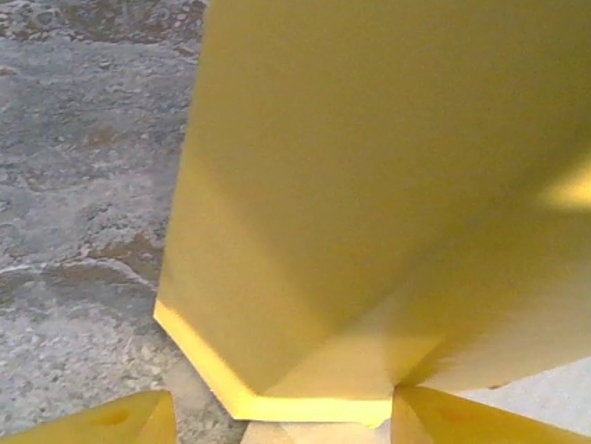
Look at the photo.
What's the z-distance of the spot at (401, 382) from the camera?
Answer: 102 mm.
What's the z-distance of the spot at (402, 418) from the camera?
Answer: 86 mm.
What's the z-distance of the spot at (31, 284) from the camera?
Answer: 127 mm.
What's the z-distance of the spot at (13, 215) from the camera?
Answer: 135 mm.
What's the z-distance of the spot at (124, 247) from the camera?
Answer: 138 mm.
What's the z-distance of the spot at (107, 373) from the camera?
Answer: 121 mm.
